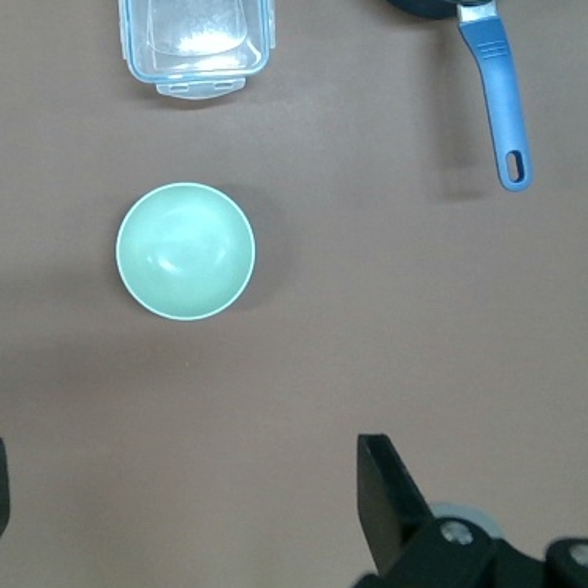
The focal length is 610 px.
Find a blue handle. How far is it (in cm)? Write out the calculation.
Pixel: (485, 33)
Edge pixels: (480, 19), (525, 189)
Apparent size = √((525 - 480)² + (189 - 19)²) = 176 px
Physical size ≈ 16.2 cm
Distance = focal length · physical size / apparent size = 610 · 16.2 / 176 = 56.1 cm
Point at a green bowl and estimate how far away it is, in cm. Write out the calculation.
Pixel: (185, 236)
Edge pixels: (116, 251), (254, 251)
Apparent size = 254 - 116 = 138 px
Physical size ≈ 13.7 cm
Distance = focal length · physical size / apparent size = 610 · 13.7 / 138 = 60.6 cm
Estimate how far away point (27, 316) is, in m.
0.64
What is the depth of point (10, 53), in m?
0.61
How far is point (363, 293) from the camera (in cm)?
64.7
